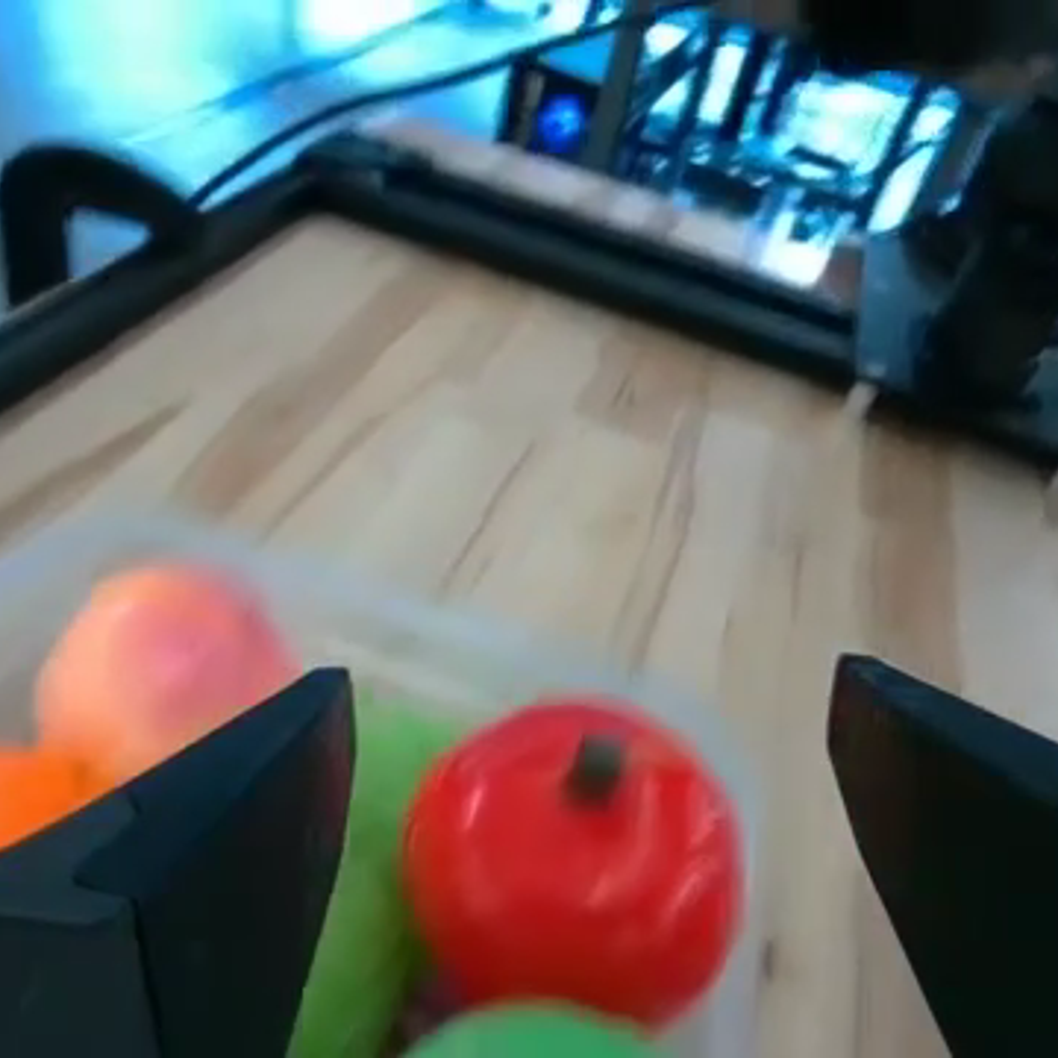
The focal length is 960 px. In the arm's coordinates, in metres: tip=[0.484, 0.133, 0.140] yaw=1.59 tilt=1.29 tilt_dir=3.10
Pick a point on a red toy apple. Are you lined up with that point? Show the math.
Red toy apple: at (574, 853)
Spot straight below the gripper: (493, 953)
Error right in the picture ~ 0.009 m
Error up in the picture ~ 0.010 m
Picture right, in the arm's axes = (cos(yaw), sin(yaw)) = (cos(1.59), sin(1.59)) = (-0.019, 1.000)
Picture up, in the arm's axes = (-sin(yaw), cos(yaw)) = (-1.000, -0.019)
Move = error right * picture right + error up * picture up = 0.009 * (-0.019, 1.000) + 0.010 * (-1.000, -0.019) = (-0.010, 0.009) m
New position = tip + move = (0.484, 0.133) + (-0.010, 0.009) = (0.474, 0.142) m
Length of the move = sqrt((-0.010)**2 + 0.009**2) = 0.013 m
Lined up (within 0.02 m)? 0.013 < 0.02, so yes
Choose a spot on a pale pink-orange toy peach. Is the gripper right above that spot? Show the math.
Pale pink-orange toy peach: at (154, 662)
Spot straight below the gripper: (493, 953)
Error right in the picture ~ -0.065 m
Error up in the picture ~ 0.053 m
Picture right, in the arm's axes = (cos(yaw), sin(yaw)) = (cos(1.59), sin(1.59)) = (-0.019, 1.000)
Picture up, in the arm's axes = (-sin(yaw), cos(yaw)) = (-1.000, -0.019)
Move = error right * picture right + error up * picture up = -0.065 * (-0.019, 1.000) + 0.053 * (-1.000, -0.019) = (-0.052, -0.066) m
New position = tip + move = (0.484, 0.133) + (-0.052, -0.066) = (0.432, 0.067) m
Length of the move = sqrt((-0.052)**2 + (-0.066)**2) = 0.084 m
Lined up (within 0.02 m)? 0.084 >= 0.02, so no
